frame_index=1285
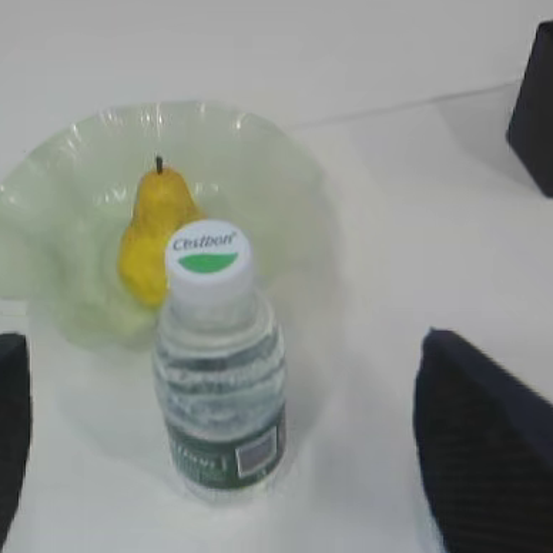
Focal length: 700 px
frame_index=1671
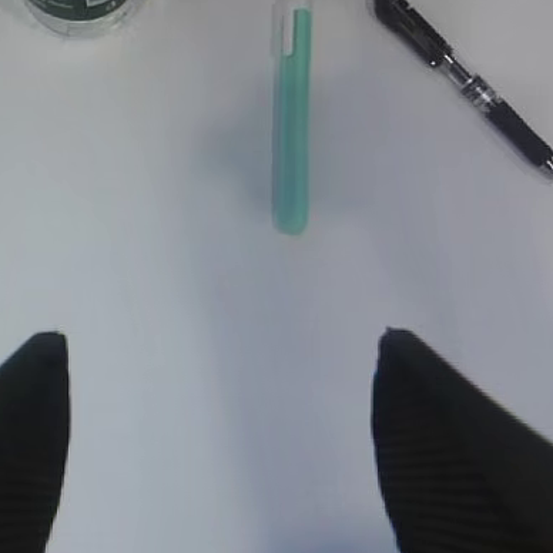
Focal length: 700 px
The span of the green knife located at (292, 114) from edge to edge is 1.9cm.
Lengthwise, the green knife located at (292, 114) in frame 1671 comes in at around 12.1cm.
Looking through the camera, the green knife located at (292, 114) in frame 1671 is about 35.5cm away.
